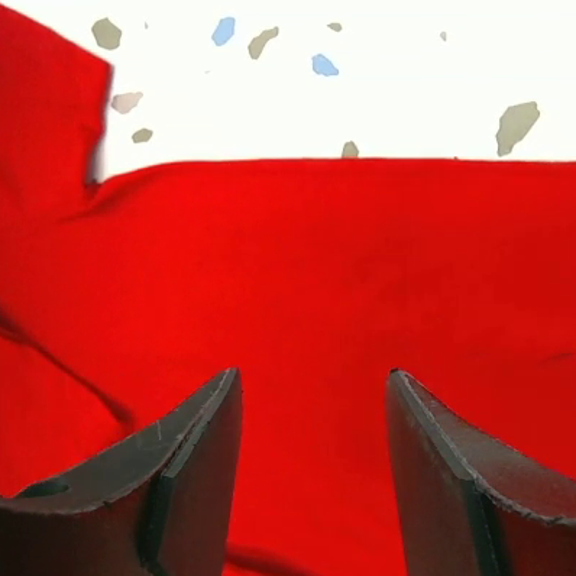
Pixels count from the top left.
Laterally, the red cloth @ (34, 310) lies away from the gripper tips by 165 mm left.
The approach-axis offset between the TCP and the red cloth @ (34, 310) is 133 mm.
